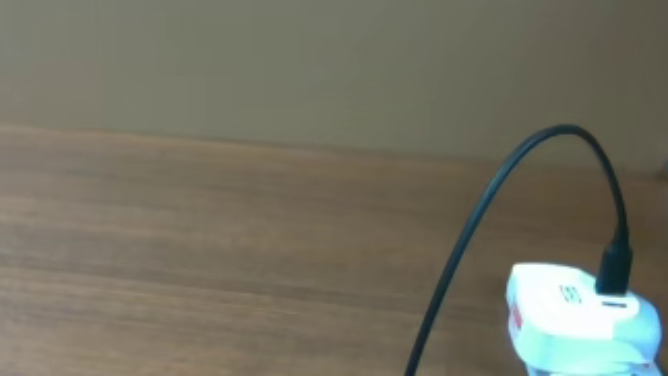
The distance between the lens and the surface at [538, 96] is 619 mm.
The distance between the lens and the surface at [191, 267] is 450 mm.
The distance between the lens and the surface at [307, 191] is 563 mm.
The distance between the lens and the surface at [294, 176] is 585 mm.
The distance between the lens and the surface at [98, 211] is 504 mm.
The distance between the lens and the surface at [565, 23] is 587 mm.
